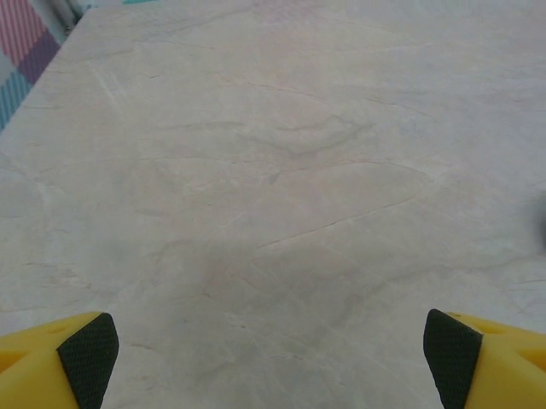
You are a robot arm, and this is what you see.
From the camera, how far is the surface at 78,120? Somewhere near 297 millimeters.
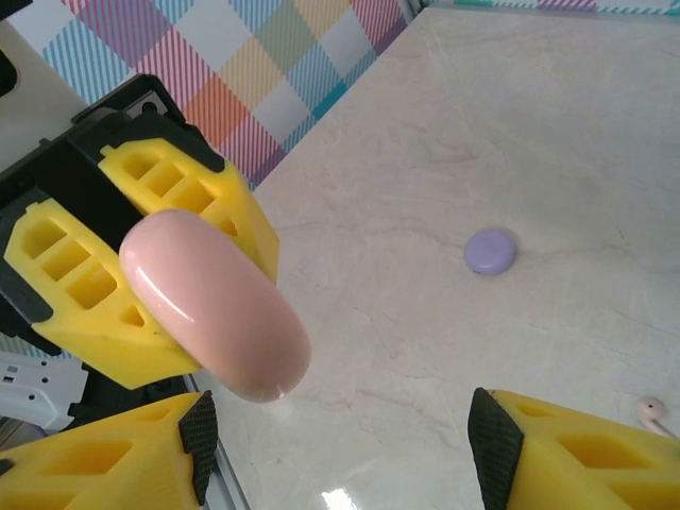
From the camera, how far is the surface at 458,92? Somewhere near 590 millimeters.
